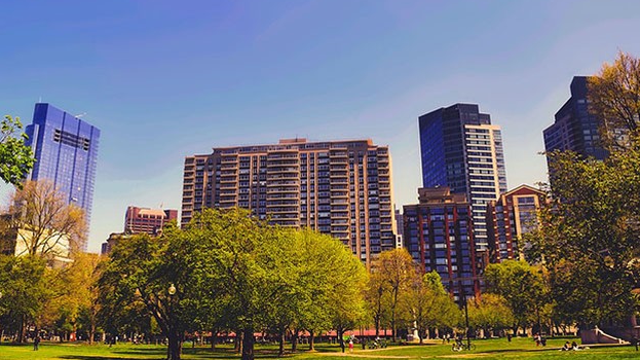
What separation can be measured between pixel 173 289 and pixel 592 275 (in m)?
26.4

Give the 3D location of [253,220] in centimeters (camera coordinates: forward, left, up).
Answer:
(4719, 631, -381)

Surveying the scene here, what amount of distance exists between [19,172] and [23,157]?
862 millimetres

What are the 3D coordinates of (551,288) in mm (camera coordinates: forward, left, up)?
(23179, -10369, -4869)

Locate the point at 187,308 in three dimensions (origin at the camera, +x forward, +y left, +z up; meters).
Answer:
(41.08, 10.89, -10.48)

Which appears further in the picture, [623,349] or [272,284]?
[623,349]

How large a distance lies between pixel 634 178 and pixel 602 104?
103ft

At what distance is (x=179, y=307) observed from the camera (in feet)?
150

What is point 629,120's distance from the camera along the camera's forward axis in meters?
45.3

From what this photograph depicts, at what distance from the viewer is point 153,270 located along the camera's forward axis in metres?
45.5

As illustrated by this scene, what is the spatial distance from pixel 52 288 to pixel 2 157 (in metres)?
54.5

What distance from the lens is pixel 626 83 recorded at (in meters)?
45.2

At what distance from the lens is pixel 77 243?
73.7 meters

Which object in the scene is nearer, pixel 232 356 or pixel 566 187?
pixel 566 187

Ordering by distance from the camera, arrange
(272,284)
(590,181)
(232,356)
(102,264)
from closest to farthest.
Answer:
(590,181), (272,284), (232,356), (102,264)

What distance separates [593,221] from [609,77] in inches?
1239

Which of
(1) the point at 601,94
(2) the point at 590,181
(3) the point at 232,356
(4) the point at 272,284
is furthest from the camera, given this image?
(3) the point at 232,356

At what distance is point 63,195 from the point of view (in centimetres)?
7487

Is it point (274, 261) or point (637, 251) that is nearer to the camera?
point (637, 251)

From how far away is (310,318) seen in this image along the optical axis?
3954 cm

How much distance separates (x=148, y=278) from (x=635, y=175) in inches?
1533

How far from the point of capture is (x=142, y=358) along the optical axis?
5081 centimetres

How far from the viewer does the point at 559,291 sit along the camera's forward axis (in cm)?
2166
